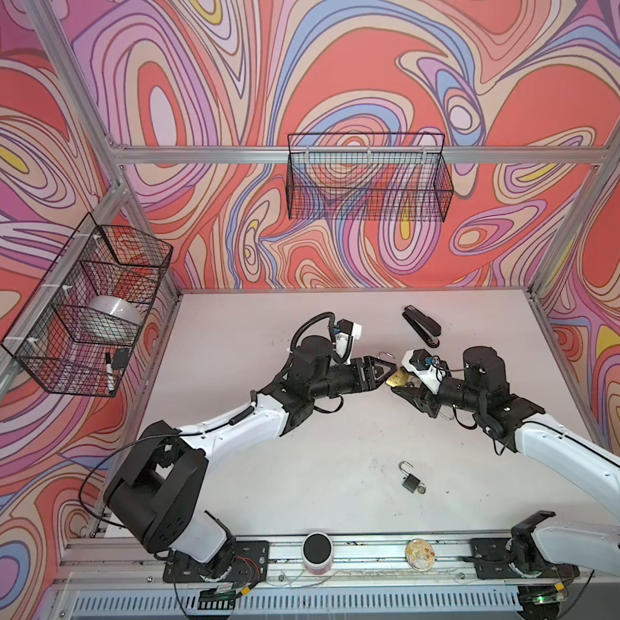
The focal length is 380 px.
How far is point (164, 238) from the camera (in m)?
1.110
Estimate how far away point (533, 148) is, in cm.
94.7
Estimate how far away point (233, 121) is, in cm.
89.2
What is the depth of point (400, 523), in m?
0.799
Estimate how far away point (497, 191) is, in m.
1.040
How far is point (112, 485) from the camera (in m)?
0.456
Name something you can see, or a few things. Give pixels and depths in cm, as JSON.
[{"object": "white tape roll", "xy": [115, 319], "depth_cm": 70.7}]
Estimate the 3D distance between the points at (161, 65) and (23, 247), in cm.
46.8
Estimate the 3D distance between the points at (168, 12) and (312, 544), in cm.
106.4
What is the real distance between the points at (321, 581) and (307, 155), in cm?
91.6
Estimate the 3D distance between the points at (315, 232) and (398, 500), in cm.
75.2
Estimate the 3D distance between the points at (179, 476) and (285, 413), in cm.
20.0
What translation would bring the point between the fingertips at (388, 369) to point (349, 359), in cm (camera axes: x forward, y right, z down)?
-6.5, -8.4, -2.5
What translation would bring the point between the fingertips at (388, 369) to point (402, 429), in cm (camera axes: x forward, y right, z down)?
13.9, 5.3, 16.5
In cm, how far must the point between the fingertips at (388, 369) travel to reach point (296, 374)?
22.5
